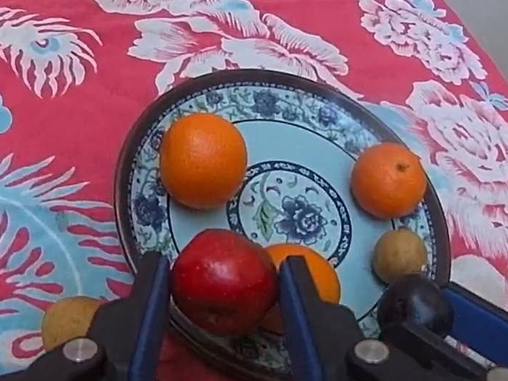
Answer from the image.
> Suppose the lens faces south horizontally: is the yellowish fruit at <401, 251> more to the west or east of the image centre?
West.
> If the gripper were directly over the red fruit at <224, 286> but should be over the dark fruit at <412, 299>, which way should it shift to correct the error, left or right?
Right.
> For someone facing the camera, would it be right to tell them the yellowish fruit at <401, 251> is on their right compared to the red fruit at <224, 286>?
No.
